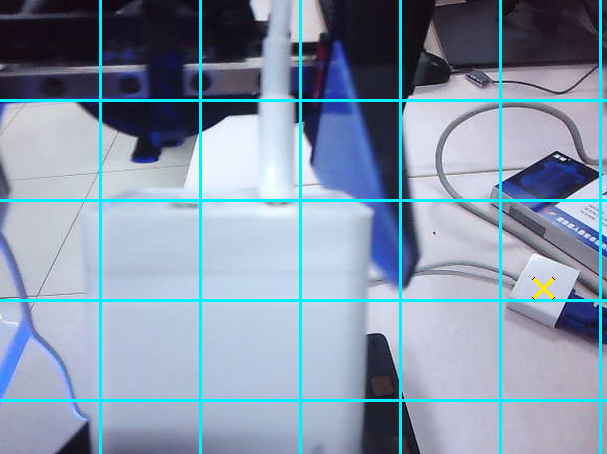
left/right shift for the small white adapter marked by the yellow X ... Right 225 millimetres
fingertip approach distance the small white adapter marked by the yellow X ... 246 millimetres
